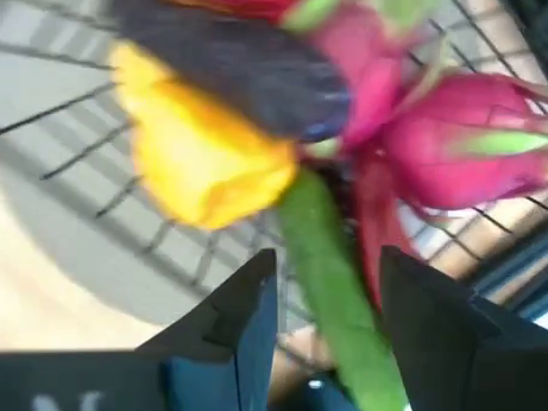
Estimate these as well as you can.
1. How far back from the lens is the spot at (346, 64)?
18.0 cm.
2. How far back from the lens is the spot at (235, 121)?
17.1 cm.
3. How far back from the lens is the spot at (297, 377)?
34.9 cm.
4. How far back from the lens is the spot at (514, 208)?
31.0 cm.
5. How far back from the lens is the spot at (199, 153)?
16.6 cm.
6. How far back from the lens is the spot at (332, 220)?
20.9 cm.
